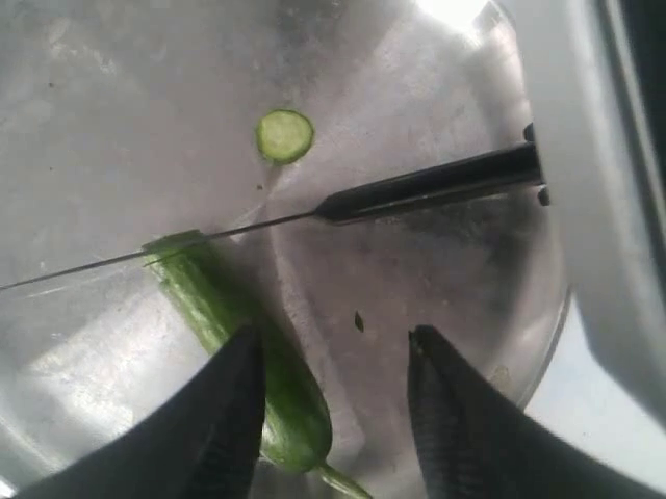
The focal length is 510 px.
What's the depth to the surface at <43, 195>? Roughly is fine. 191 millimetres
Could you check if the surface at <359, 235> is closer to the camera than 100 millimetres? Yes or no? no
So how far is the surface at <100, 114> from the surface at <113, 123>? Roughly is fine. 6 millimetres
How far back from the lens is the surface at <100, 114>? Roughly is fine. 199 millimetres
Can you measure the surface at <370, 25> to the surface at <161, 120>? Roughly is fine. 97 millimetres
